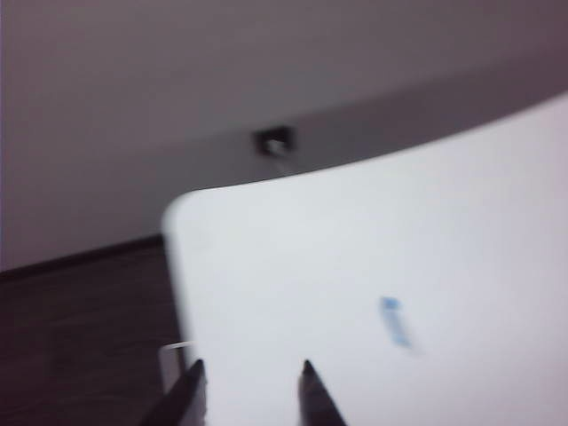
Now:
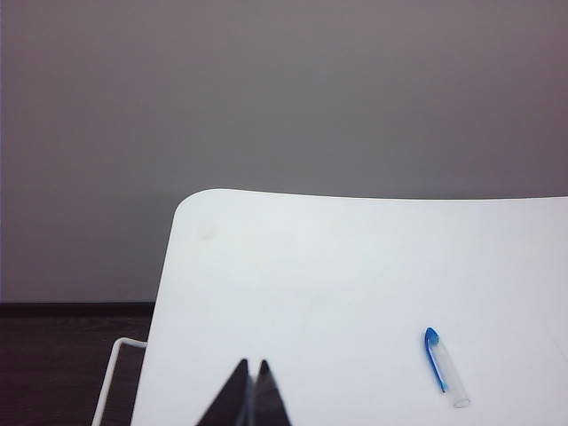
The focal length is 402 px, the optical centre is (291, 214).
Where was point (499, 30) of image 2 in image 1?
out of view
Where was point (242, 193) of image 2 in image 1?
[220, 194]
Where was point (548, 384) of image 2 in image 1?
[472, 324]
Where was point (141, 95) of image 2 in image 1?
[87, 74]
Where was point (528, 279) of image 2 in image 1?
[463, 229]
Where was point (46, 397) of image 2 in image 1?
[103, 331]
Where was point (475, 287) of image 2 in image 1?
[421, 247]
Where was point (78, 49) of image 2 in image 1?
[8, 49]
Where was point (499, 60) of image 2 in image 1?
out of view
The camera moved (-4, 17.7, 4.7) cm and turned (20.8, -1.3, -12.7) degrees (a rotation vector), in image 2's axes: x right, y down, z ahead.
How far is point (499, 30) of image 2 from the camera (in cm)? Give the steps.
In image 1: out of view, so can't triangulate
Depth ≈ 72.0 cm
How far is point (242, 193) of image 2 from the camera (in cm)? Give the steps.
In image 1: (220, 194)
Lens distortion: small
With the camera's turn undone = (220, 194) rotated by (-20.8, 1.3, 12.7) degrees = (216, 328)
Parallax in y = 328 − 193 = 135 px
Pixels from centre = 328 − 214 = 114 px
Depth = (focal length × move down − pixels from centre × move ahead) ÷ parallax = (402 × 17.7 − 114 × 4.7) ÷ 135 = (7115.4 − 535.8) ÷ 135 = 6579.6 ÷ 135 = 48.7 cm
